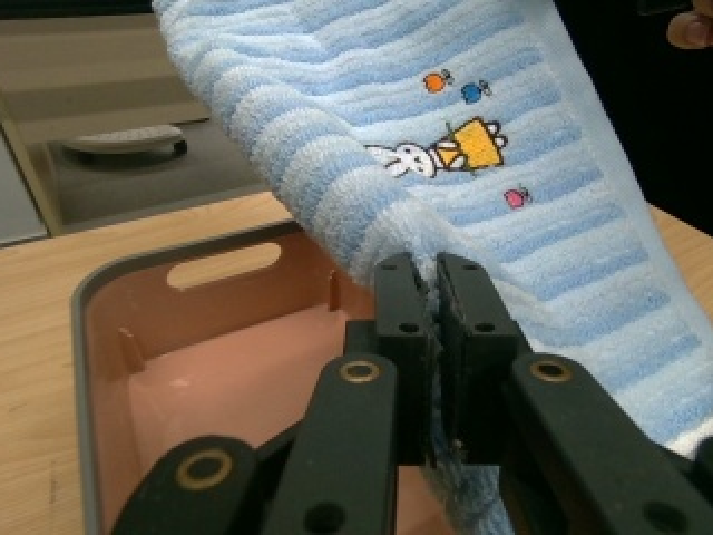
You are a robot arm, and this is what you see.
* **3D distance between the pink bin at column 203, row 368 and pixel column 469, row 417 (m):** 0.3
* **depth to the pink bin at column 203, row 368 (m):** 0.4
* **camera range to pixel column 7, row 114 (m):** 1.2
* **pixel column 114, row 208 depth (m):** 1.6
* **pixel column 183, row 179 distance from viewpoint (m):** 1.8
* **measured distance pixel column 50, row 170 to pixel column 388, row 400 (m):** 1.9
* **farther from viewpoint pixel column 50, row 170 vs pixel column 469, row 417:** pixel column 50, row 170
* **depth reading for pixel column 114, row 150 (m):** 1.8
